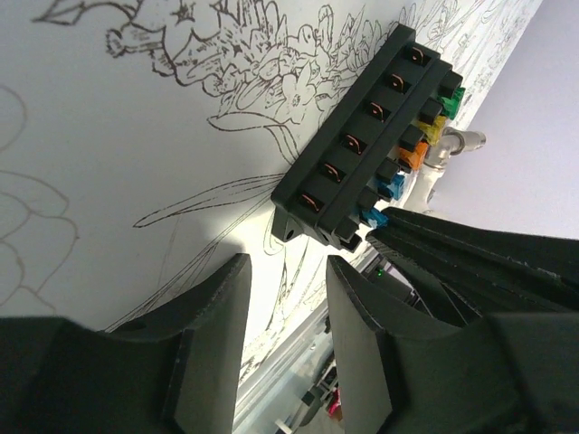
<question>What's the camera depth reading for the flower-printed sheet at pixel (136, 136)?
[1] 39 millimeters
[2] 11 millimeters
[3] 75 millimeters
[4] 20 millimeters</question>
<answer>3</answer>
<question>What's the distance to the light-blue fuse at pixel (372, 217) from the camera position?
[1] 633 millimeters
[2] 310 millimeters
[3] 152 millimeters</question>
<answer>3</answer>
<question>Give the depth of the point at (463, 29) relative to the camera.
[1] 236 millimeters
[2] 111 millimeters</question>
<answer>1</answer>
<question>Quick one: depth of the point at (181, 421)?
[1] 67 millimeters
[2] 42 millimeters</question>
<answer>1</answer>
